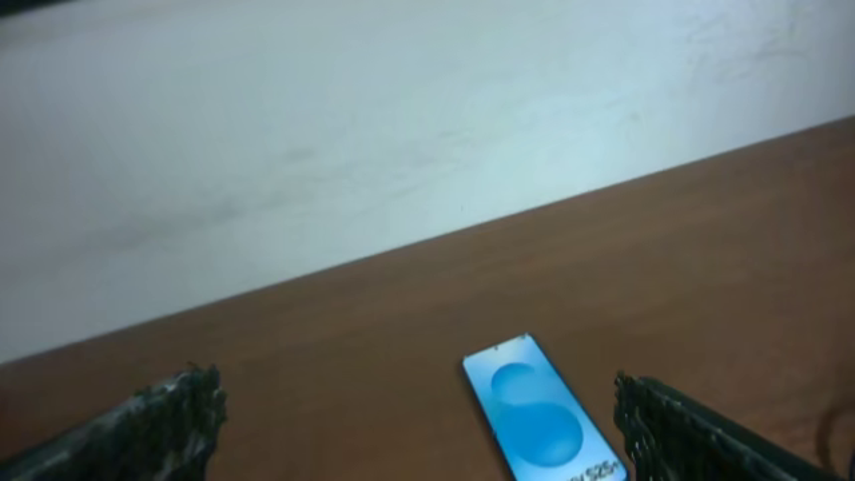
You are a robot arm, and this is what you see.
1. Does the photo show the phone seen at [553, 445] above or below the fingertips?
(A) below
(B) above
A
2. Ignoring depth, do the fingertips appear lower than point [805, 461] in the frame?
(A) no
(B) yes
A
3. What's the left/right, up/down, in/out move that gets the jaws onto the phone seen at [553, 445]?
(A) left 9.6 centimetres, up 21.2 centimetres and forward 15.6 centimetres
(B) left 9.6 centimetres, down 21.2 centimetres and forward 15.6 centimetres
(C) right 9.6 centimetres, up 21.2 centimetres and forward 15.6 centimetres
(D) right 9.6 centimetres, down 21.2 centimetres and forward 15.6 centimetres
D
